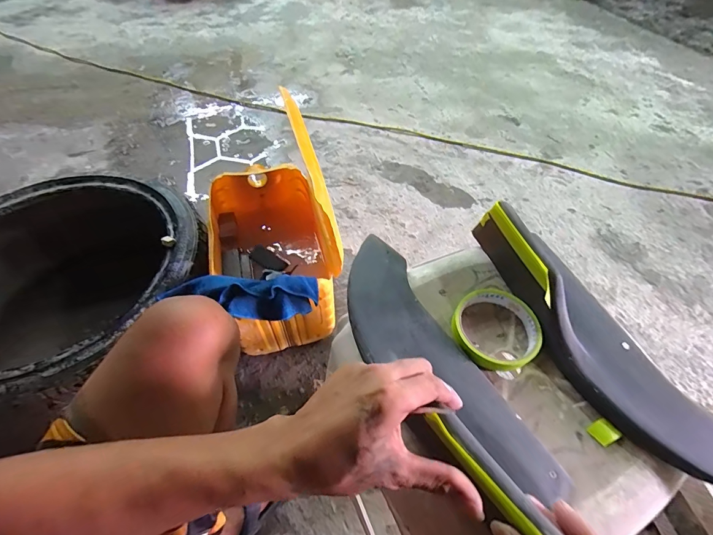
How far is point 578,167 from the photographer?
4.255ft

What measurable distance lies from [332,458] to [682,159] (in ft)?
5.683

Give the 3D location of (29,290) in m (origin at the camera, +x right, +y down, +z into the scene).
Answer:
(-0.891, 0.063, 0.978)

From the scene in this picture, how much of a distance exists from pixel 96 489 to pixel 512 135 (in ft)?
5.111

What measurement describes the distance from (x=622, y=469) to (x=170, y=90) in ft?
6.783

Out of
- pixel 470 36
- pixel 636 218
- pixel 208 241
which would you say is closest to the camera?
pixel 208 241

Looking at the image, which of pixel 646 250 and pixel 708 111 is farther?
pixel 708 111

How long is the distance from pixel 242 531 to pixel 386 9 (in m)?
2.649

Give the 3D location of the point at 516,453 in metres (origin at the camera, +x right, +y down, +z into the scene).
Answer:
(0.136, 0.157, 0.304)

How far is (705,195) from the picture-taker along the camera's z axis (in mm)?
1221

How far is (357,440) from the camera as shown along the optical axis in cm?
24.0

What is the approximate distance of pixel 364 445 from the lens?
0.238m

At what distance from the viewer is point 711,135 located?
1.454 m

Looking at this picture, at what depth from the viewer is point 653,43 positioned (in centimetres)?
206.0

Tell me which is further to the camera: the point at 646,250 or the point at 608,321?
the point at 646,250

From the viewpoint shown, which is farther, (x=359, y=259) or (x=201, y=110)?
(x=201, y=110)

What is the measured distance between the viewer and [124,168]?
4.278 ft

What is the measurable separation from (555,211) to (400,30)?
1.586 metres

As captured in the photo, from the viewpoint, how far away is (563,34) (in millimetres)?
2105

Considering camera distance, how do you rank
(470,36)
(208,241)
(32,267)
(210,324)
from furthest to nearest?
(470,36) > (32,267) > (208,241) > (210,324)

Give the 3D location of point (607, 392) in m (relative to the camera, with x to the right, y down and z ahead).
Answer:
(0.235, 0.117, 0.336)

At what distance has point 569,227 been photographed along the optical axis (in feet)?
3.642

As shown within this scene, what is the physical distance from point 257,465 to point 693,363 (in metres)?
1.045
